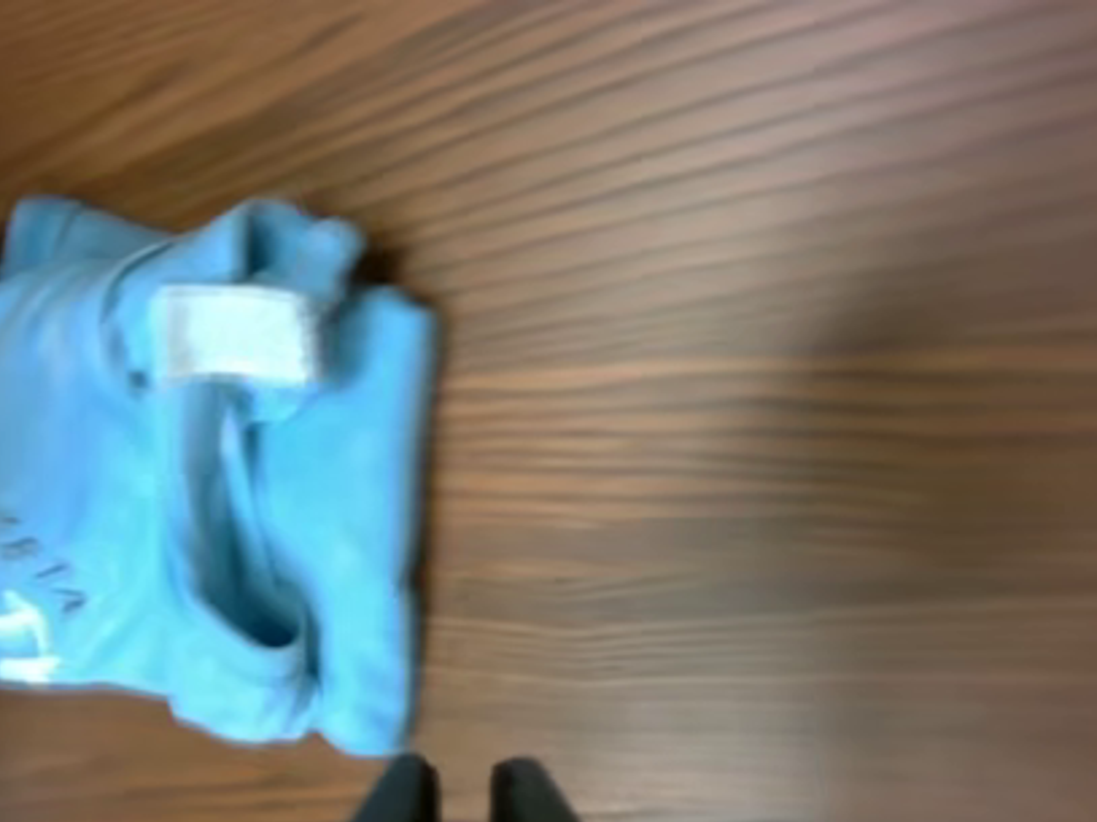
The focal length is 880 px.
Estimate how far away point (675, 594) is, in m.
0.293
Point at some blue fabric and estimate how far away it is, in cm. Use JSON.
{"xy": [165, 521], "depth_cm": 30.1}
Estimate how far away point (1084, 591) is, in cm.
24.9
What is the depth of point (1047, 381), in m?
0.237
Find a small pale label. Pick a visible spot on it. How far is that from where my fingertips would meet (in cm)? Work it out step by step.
Where the fingertips would meet: at (459, 802), depth ≈ 9.5 cm
Small pale label: at (238, 332), depth ≈ 25.8 cm
Forward = object depth - fingertip depth = 25.8 - 9.5 = 16.3 cm
Right of the fingertips ≈ -6.6 cm
Down from the fingertips ≈ -7.9 cm
Straight-line distance = √(forward² + right² + down²) = √(16.3² + (-6.6)² + (-7.9)²) = 19.3 cm
